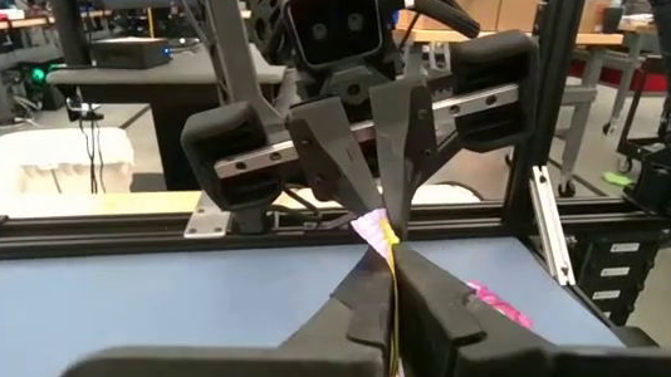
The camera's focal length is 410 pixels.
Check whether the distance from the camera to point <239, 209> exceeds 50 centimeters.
Nope
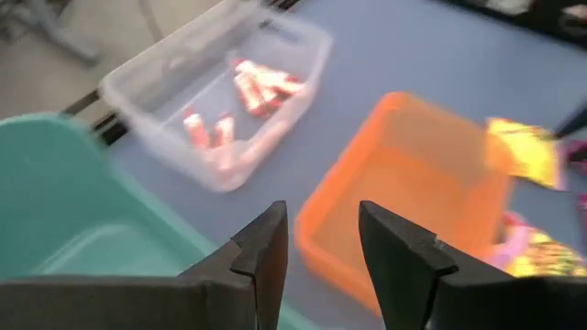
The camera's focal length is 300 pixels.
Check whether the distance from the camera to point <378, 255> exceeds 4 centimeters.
Yep
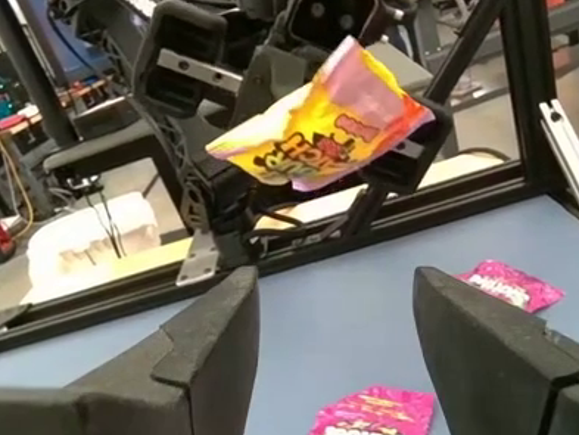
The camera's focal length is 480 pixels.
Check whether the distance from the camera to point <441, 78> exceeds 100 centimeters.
Nope
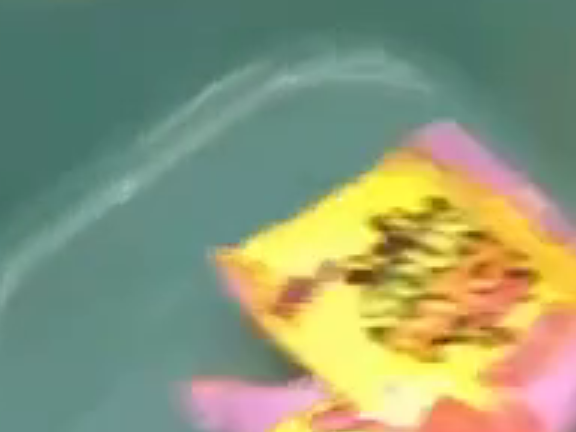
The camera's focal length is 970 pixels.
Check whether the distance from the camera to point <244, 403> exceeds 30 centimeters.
Nope
